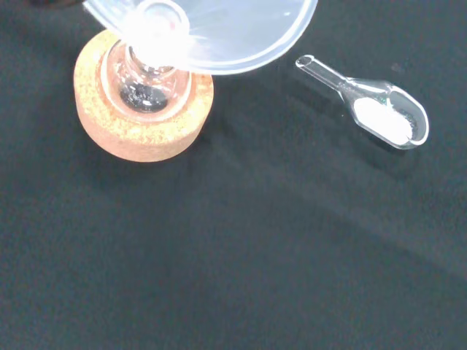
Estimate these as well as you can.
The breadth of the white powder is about 2 centimeters.
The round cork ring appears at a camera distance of 24 centimeters.
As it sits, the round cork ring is 3 centimeters tall.
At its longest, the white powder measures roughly 5 centimeters.
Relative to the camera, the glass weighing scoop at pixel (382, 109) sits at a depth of 32 centimeters.
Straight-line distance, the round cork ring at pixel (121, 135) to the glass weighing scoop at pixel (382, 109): 19 centimeters.
